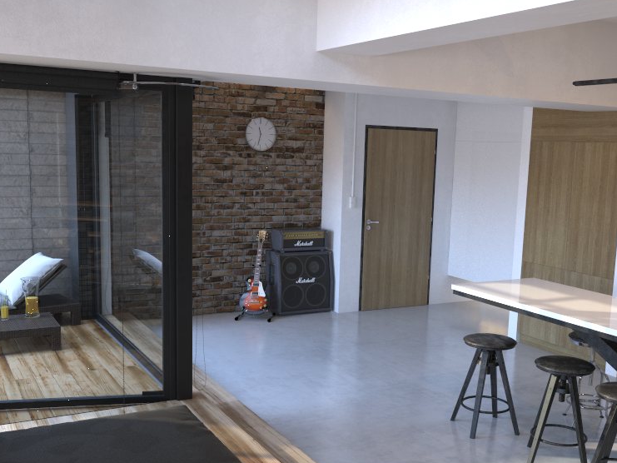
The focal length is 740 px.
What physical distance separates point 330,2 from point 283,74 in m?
0.48

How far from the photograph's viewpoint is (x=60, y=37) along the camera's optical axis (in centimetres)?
379

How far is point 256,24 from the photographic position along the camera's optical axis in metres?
4.24

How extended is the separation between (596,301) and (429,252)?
407cm

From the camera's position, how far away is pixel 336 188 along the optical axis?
835 cm

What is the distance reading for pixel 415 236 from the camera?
8.75m

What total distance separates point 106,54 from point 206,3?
622mm

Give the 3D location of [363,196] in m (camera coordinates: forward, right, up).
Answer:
(8.37, 0.62, 0.39)

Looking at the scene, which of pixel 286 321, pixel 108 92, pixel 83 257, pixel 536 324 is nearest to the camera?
pixel 108 92

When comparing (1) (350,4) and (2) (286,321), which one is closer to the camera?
(1) (350,4)

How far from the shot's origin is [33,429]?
3360mm

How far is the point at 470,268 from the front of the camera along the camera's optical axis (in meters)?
8.68

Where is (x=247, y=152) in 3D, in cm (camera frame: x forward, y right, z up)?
(817, -66, 86)

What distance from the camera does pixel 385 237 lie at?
856cm

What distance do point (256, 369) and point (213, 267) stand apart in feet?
7.11

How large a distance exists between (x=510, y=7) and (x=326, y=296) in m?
5.71

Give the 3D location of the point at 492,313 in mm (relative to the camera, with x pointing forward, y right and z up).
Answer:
(8552, 2167, -964)

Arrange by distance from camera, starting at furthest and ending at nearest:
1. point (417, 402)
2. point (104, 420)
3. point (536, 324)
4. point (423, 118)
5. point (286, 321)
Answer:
point (423, 118)
point (286, 321)
point (536, 324)
point (417, 402)
point (104, 420)

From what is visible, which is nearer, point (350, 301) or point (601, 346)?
point (601, 346)

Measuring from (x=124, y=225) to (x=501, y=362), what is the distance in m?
2.60

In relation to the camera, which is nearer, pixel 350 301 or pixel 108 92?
pixel 108 92

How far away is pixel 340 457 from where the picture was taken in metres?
4.43

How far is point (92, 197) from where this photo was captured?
4624 mm
